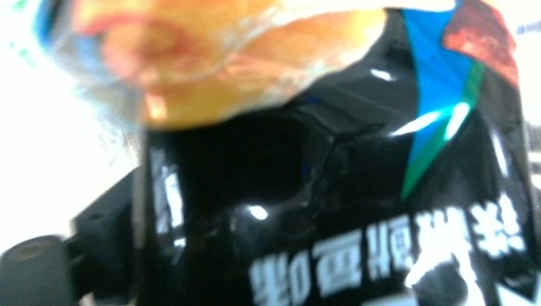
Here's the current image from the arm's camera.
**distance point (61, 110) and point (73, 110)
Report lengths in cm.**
0.4 cm

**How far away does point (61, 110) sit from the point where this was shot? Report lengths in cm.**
10.6 cm

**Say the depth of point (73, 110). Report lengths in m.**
0.107 m

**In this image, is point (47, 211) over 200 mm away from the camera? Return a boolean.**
False

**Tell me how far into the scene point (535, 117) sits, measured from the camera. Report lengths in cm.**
11.9 cm

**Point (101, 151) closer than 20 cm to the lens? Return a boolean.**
True

